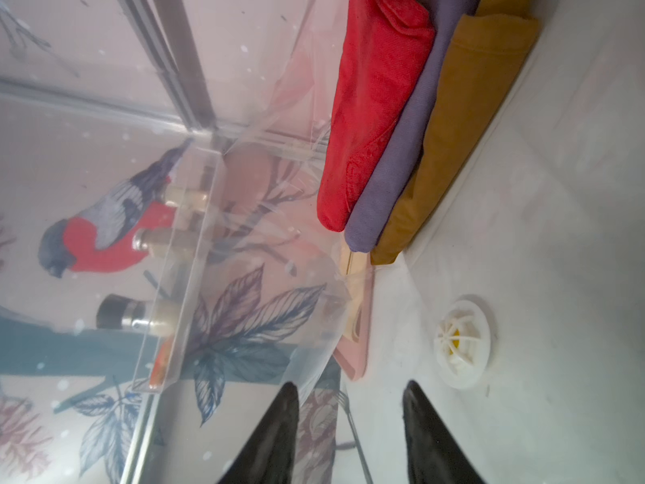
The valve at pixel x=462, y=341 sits 19.2 centimetres from the camera.
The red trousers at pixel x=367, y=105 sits 23.8 centimetres from the camera.
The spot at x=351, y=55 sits 27.1 centimetres from the camera.
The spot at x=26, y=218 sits 63.9 centimetres from the camera.
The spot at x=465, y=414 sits 18.1 centimetres from the camera.
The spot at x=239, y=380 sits 62.2 centimetres from the camera.
